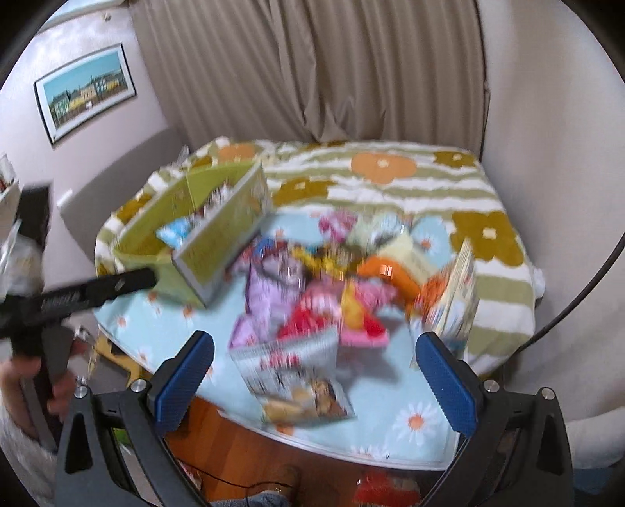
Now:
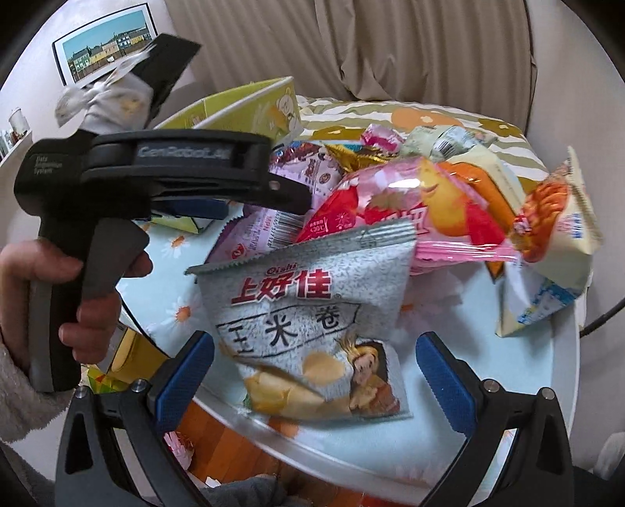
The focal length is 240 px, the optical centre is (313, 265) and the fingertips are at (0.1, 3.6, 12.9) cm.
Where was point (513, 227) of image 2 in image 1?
[414, 304]
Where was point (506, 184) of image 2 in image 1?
[418, 266]
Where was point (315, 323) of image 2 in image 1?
[295, 375]
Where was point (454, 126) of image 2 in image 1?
[387, 215]
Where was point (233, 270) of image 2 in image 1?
[253, 354]
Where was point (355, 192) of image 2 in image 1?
[309, 306]
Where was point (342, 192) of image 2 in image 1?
[302, 305]
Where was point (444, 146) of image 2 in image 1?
[377, 238]
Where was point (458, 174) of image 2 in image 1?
[379, 270]
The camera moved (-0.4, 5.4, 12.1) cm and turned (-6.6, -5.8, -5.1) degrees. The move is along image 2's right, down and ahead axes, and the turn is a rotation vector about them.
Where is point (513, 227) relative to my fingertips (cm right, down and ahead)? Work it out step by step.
Same point in image 1: (414, 304)
Lens distortion: too large to triangulate
Depth ≈ 12.0 cm
Right of the camera ≈ 13.8 cm
Down from the camera ≈ -2.6 cm
Offset = (right, down, depth) − fingertips = (13.8, -2.6, 12.0) − (0.1, 3.6, 12.9) = (13.7, -6.2, -0.9) cm
Between the fingers? no
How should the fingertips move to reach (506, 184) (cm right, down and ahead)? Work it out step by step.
Same point in image 1: (418, 266)
Lens distortion: too large to triangulate
Depth ≈ 14.6 cm
Right of the camera ≈ 16.5 cm
Down from the camera ≈ -7.0 cm
Offset = (right, down, depth) − fingertips = (16.5, -7.0, 14.6) − (0.1, 3.6, 12.9) = (16.4, -10.6, 1.7) cm
Between the fingers? no
